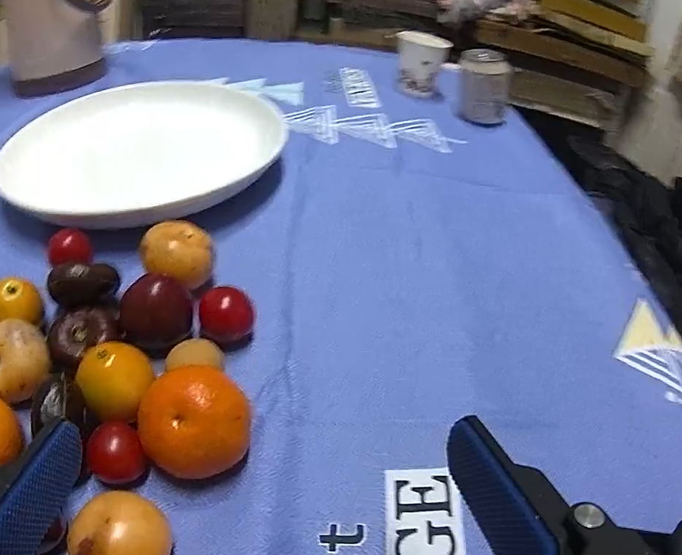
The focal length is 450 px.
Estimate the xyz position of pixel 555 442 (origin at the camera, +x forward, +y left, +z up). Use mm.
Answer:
(211, -120, -86)

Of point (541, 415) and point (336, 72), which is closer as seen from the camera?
point (541, 415)

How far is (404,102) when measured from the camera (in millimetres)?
562

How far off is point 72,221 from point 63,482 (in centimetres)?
22.0

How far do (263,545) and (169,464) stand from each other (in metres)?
0.051

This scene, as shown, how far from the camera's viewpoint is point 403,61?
1.874 feet

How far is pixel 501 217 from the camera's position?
1.218 ft

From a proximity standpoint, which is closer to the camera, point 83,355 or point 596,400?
point 83,355

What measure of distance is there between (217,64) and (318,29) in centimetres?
108.6

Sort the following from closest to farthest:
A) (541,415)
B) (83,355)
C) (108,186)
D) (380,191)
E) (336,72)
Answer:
1. (83,355)
2. (541,415)
3. (108,186)
4. (380,191)
5. (336,72)

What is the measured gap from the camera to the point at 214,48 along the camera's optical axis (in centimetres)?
66.9

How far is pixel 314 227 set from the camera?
0.322 metres

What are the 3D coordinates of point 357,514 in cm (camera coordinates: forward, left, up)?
(17.2, -1.0, -10.0)

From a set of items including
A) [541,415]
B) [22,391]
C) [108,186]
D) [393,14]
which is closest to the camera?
[22,391]

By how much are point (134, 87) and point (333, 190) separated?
260 mm

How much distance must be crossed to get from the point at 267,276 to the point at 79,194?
0.577ft

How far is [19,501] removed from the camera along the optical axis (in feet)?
0.207

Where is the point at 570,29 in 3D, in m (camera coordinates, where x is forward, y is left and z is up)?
(1.208, -0.825, 0.836)

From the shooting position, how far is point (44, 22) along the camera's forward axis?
0.438 m

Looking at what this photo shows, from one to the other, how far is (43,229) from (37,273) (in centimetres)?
5.2

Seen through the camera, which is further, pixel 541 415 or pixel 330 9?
pixel 330 9

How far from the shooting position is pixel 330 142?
43.2 cm

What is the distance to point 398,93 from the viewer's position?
23.26 inches
